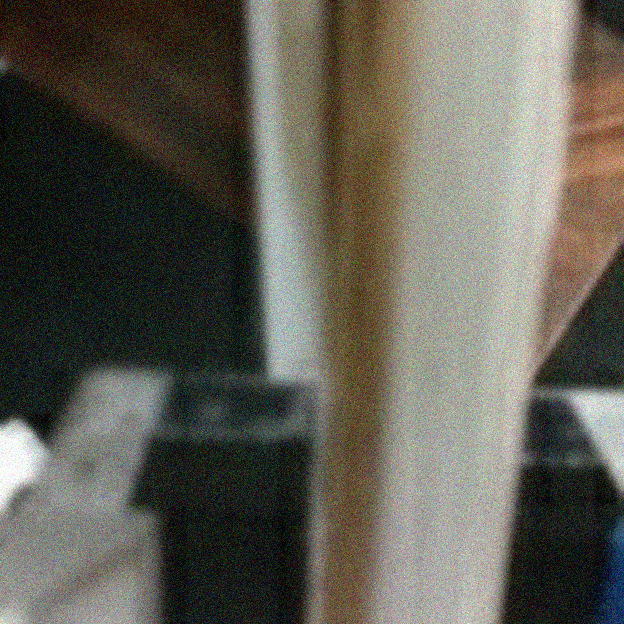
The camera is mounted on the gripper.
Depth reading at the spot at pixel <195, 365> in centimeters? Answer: Around 58.0 cm
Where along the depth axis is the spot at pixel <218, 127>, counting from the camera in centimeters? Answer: Around 37.4 cm
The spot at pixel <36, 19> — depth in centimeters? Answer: Around 37.1 cm
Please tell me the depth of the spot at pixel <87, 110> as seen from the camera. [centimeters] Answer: Around 37.6 cm
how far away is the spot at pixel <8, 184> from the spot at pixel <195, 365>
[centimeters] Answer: Around 16.6 cm
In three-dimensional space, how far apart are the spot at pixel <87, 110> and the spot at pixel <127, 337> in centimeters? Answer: Around 22.9 cm
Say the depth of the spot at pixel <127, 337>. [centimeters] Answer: Around 57.8 cm
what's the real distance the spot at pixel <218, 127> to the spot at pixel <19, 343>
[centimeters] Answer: Around 28.0 cm
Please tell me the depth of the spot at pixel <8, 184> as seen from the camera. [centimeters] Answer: Around 56.1 cm
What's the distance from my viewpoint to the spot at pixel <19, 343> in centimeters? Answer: Around 58.4 cm
